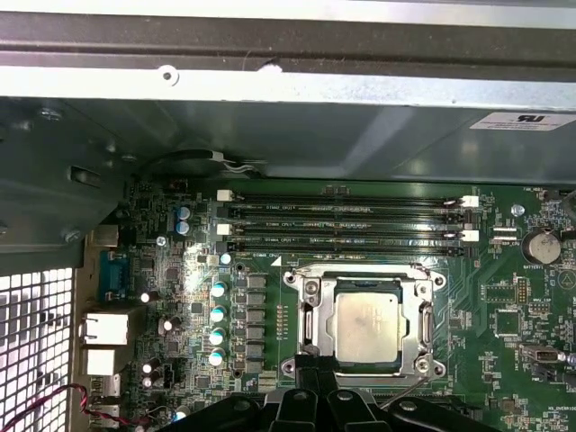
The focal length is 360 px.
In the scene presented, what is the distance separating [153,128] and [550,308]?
25.6cm

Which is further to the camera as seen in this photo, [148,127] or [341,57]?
[148,127]

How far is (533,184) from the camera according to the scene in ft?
0.75

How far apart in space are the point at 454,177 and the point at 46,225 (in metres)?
0.21

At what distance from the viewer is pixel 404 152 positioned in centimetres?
16.2

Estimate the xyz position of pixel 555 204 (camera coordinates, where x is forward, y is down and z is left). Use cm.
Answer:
(23.0, -1.1, -17.5)

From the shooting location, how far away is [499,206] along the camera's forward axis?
229 millimetres

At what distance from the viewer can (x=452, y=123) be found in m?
0.12

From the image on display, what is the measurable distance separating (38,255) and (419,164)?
0.611 ft

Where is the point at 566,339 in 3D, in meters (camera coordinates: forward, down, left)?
(0.226, 0.076, -0.179)

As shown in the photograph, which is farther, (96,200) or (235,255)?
(235,255)

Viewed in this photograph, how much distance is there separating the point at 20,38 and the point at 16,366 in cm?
13.5

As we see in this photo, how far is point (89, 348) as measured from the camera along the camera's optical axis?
0.19 meters

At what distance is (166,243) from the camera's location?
224 mm

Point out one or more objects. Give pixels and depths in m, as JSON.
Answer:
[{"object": "cpu cover", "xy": [422, 322], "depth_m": 0.218}, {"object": "green motherboard", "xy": [501, 300], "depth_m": 0.226}]

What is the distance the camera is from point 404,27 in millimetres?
79

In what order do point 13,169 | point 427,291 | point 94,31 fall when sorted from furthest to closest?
point 427,291 > point 13,169 > point 94,31

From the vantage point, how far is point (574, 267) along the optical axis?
8.97 inches
